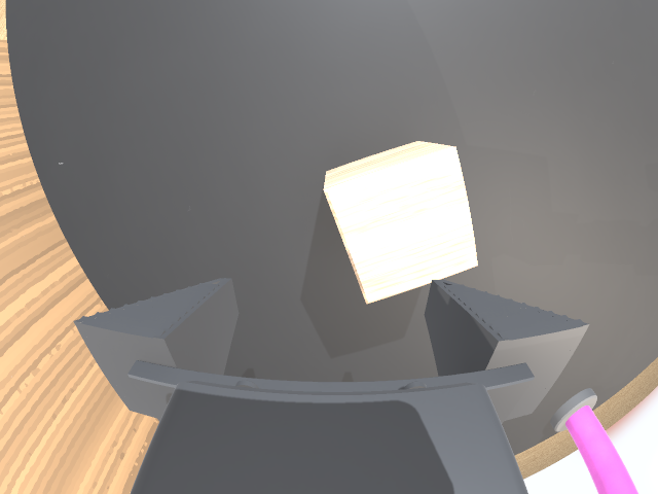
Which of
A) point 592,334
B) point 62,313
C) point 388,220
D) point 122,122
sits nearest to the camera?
point 388,220

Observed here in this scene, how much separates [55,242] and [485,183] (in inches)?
24.07

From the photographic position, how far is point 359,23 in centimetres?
13.2

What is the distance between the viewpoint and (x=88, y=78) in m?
0.136

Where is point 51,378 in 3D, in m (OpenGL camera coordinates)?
(-0.417, -0.197, -0.251)

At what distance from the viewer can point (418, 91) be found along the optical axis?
0.486 ft

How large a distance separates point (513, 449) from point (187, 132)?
61.2cm

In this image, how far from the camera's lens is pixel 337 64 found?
0.143m

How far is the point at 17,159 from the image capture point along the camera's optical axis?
27.0 centimetres

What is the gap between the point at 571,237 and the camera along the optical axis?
18.2 cm

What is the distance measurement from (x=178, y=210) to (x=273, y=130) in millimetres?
87

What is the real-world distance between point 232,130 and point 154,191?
0.073 meters

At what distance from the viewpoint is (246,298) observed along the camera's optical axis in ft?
0.674

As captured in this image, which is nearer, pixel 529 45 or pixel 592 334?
pixel 529 45

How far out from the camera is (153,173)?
6.62 inches

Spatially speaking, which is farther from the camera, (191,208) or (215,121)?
(191,208)

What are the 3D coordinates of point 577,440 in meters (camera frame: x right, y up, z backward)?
(0.371, -0.290, -0.239)

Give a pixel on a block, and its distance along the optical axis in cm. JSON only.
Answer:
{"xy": [403, 217], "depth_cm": 11.8}
